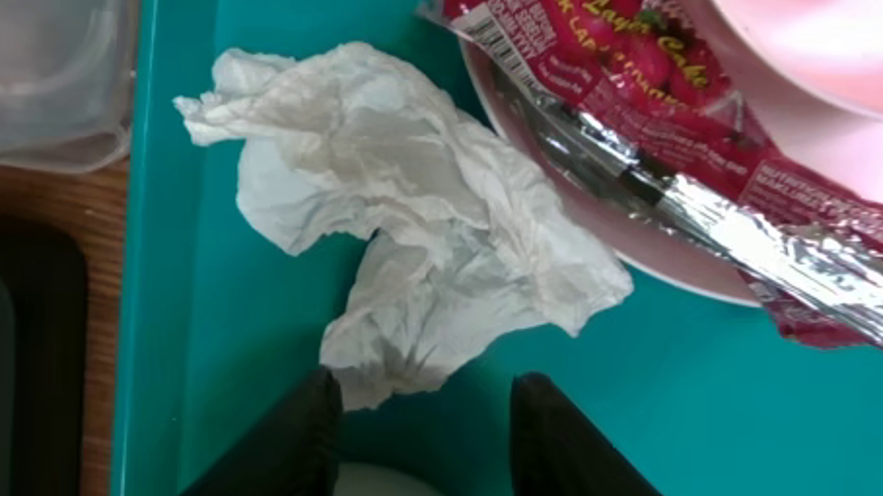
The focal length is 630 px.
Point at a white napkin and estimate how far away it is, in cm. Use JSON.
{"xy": [368, 158], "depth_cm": 16.5}
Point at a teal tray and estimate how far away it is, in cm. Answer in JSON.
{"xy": [782, 434], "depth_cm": 18.8}
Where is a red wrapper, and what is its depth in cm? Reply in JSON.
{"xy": [563, 0], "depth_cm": 16.3}
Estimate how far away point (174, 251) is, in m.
0.190
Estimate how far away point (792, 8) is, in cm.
16.3
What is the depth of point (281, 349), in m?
0.196
